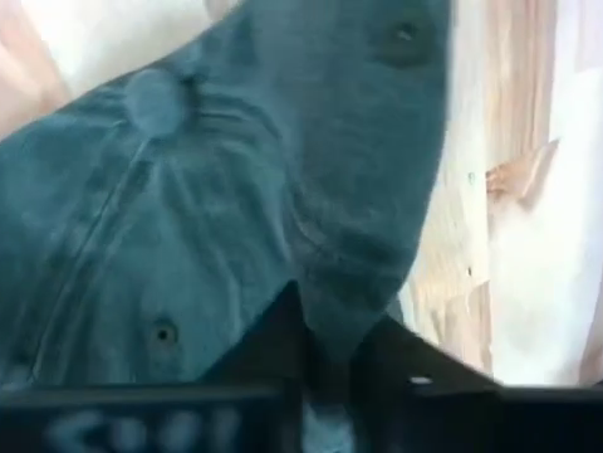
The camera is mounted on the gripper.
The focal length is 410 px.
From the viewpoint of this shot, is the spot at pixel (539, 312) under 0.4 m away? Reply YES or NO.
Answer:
YES.
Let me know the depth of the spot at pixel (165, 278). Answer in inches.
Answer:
5.4 in.
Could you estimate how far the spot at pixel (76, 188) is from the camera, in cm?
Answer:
11.8 cm.
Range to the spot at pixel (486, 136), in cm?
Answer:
17.1 cm.
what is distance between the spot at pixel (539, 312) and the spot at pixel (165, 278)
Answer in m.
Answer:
0.215 m.
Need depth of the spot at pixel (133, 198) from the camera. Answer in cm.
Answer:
12.5 cm.
